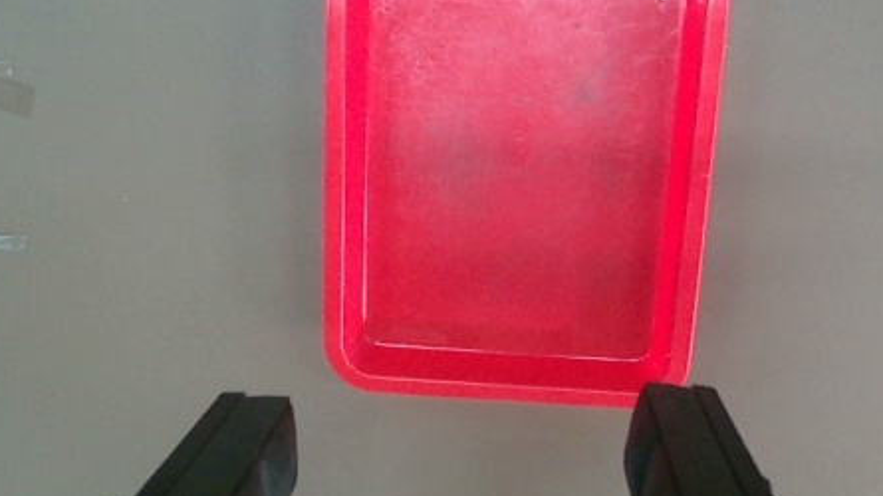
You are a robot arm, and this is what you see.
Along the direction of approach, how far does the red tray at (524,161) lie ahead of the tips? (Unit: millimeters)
393 millimeters.

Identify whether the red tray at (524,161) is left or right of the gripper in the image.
Right.

